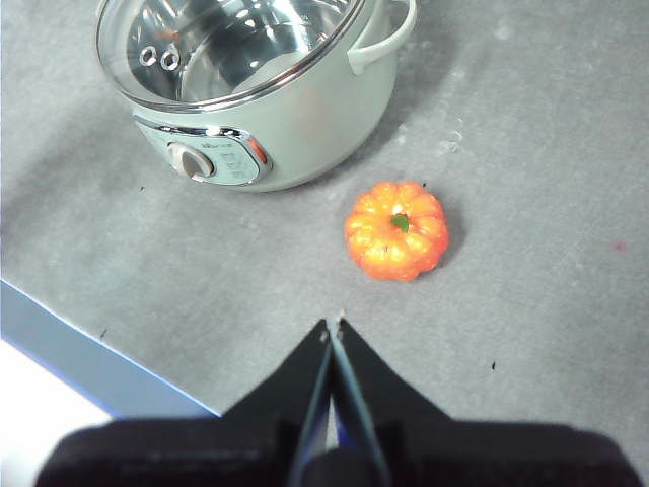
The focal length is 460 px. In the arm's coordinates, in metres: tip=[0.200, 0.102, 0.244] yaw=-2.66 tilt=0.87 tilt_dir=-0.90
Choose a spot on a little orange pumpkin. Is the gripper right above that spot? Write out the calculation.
Little orange pumpkin: at (395, 225)
Where the gripper would land: (397, 422)
Error right in the picture ~ 0.011 m
Error up in the picture ~ 0.134 m
Picture right, in the arm's axes = (cos(yaw), sin(yaw)) = (cos(-2.66), sin(-2.66)) = (-0.886, -0.463)
Picture up, in the arm's axes = (-sin(yaw), cos(yaw)) = (0.463, -0.886)
Move = error right * picture right + error up * picture up = 0.011 * (-0.886, -0.463) + 0.134 * (0.463, -0.886) = (0.052, -0.124) m
Goal = tip + move = (0.200, 0.102) + (0.052, -0.124) = (0.252, -0.022) m
Distance to move = sqrt(0.052**2 + (-0.124)**2) = 0.134 m
Lined up (within 0.02 m)? 0.134 >= 0.02, so no
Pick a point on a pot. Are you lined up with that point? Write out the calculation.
Pot: at (256, 93)
Where the gripper would land: (397, 422)
Error right in the picture ~ -0.076 m
Error up in the picture ~ 0.203 m
Picture right, in the arm's axes = (cos(yaw), sin(yaw)) = (cos(-2.66), sin(-2.66)) = (-0.886, -0.463)
Picture up, in the arm's axes = (-sin(yaw), cos(yaw)) = (0.463, -0.886)
Move = error right * picture right + error up * picture up = -0.076 * (-0.886, -0.463) + 0.203 * (0.463, -0.886) = (0.161, -0.145) m
Goal = tip + move = (0.200, 0.102) + (0.161, -0.145) = (0.361, -0.043) m
Distance to move = sqrt(0.161**2 + (-0.145)**2) = 0.217 m
Lined up (within 0.02 m)? 0.217 >= 0.02, so no
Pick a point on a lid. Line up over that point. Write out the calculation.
Lid: at (176, 55)
Where the gripper would land: (397, 422)
Error right in the picture ~ -0.199 m
Error up in the picture ~ 0.348 m
Picture right, in the arm's axes = (cos(yaw), sin(yaw)) = (cos(-2.66), sin(-2.66)) = (-0.886, -0.463)
Picture up, in the arm's axes = (-sin(yaw), cos(yaw)) = (0.463, -0.886)
Move = error right * picture right + error up * picture up = -0.199 * (-0.886, -0.463) + 0.348 * (0.463, -0.886) = (0.337, -0.216) m
Goal = tip + move = (0.200, 0.102) + (0.337, -0.216) = (0.537, -0.114) m
Distance to move = sqrt(0.337**2 + (-0.216)**2) = 0.400 m
Lined up before the move (within 0.02 m)? 0.400 >= 0.02, so no
